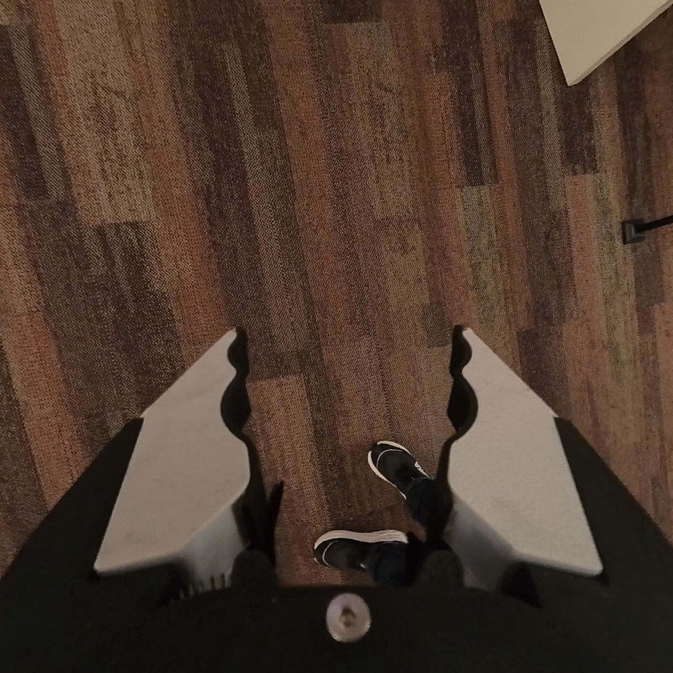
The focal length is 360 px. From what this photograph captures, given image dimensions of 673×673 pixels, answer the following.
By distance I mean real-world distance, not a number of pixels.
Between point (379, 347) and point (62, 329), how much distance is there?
894mm

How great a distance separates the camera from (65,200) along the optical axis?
3.380 ft

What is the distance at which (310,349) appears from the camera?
112.9 cm

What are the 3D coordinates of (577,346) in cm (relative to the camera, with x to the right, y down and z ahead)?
(87.9, 4.5, 128.1)

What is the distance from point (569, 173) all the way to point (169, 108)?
4.225 ft

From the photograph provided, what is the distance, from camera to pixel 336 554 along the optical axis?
3.469 ft

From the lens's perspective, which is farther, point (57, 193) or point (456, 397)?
point (57, 193)

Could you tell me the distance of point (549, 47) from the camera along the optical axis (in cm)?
127.0

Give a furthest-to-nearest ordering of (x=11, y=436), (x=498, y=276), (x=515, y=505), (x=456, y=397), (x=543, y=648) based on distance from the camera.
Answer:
(x=498, y=276) > (x=11, y=436) > (x=456, y=397) > (x=515, y=505) > (x=543, y=648)

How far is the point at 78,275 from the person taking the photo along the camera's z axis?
103.1 cm

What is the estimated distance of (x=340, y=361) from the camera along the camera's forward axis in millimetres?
1143

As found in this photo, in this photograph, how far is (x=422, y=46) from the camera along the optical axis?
47.19 inches

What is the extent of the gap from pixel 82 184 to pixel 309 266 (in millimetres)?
634

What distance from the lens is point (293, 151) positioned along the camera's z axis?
3.710 feet

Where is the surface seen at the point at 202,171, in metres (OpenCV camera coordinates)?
(-0.372, -0.457, 1.088)

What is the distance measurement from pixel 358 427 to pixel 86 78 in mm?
1217

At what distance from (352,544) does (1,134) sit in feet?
4.81

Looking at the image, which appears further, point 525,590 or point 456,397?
point 456,397

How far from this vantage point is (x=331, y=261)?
3.755ft

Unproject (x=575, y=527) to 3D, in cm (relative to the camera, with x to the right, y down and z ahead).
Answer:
(4.3, 3.4, 6.0)

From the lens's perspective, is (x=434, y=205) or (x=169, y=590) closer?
(x=169, y=590)

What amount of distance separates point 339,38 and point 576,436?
1403mm

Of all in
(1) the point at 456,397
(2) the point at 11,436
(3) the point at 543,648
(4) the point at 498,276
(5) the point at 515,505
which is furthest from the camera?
(4) the point at 498,276
